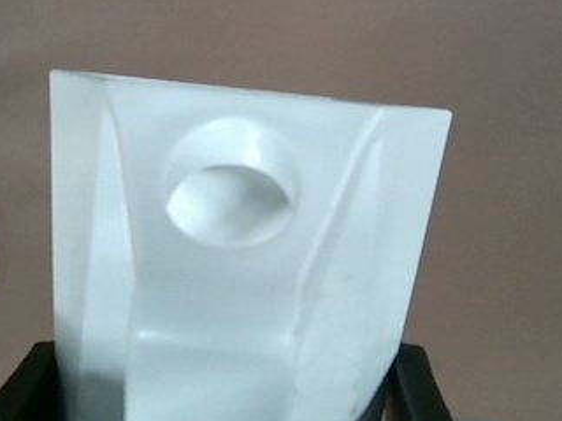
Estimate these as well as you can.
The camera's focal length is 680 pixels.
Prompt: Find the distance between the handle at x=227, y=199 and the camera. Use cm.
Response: About 11.5 centimetres from the camera.

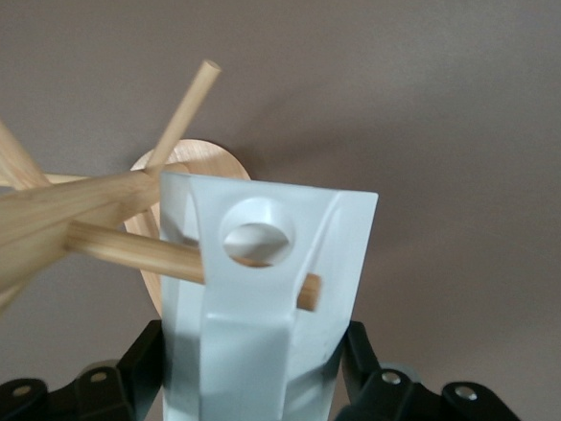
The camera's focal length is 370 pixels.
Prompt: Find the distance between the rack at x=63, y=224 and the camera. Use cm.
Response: About 11.0 centimetres from the camera.

